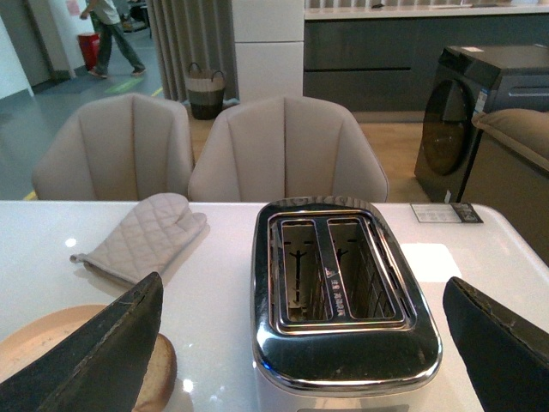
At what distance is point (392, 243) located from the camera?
365 mm

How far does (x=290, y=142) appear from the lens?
0.932 metres

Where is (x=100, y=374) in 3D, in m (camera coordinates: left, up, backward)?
(0.036, -0.034, -0.070)

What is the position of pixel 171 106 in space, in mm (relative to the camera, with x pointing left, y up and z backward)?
(280, 282, -931)

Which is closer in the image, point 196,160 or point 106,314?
point 106,314

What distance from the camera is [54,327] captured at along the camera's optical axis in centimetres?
48.1

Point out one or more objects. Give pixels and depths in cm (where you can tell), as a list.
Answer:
- toaster (339, 284): 31.5 cm
- washing machine (446, 124)

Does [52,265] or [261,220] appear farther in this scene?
[52,265]

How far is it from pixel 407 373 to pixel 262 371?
10.6cm

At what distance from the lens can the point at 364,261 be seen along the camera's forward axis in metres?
0.385

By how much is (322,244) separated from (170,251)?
1.095ft

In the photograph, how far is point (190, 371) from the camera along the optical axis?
0.446m

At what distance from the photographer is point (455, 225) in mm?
704

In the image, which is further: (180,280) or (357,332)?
(180,280)

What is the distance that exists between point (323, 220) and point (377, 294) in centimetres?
10.5

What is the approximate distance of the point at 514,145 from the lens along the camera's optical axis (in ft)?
4.414

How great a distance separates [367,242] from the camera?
0.378 m

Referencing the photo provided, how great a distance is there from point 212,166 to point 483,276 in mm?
626
